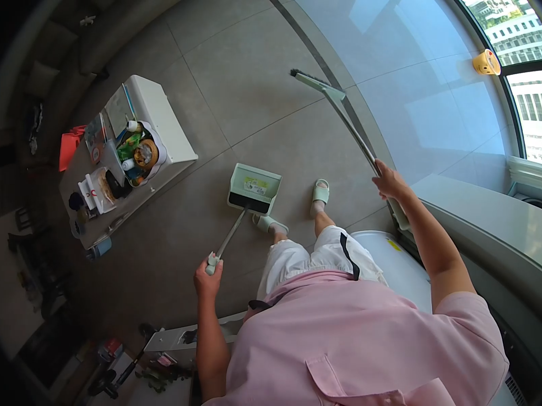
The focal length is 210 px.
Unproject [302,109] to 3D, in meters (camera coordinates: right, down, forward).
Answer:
(0.182, -0.559, 1.145)

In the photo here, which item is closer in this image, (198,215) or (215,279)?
(215,279)

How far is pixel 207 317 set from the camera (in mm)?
430

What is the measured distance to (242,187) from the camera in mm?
1182

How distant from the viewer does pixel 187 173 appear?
1199mm

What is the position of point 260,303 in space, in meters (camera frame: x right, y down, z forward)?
(-0.025, 0.205, 0.389)

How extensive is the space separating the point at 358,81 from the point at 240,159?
0.90 m

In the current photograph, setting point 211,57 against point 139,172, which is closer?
point 139,172

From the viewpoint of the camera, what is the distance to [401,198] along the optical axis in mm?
395

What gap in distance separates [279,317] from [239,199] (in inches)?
35.39

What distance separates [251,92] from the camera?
109.0 cm

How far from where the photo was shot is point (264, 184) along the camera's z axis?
1188 millimetres

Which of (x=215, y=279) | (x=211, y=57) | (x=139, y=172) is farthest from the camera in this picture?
(x=211, y=57)

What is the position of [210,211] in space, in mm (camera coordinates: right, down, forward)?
(-375, 51, 1248)

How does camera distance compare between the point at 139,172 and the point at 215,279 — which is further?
the point at 139,172

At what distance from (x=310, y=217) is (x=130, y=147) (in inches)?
41.61

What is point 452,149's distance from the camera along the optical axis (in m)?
1.02

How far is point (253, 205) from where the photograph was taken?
112.3cm

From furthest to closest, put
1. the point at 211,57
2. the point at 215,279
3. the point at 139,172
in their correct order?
the point at 211,57, the point at 139,172, the point at 215,279

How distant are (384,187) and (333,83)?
2.892ft

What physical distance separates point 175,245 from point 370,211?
137.4 centimetres

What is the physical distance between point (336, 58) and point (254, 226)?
118.2 centimetres

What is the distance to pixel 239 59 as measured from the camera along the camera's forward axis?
1.04 meters
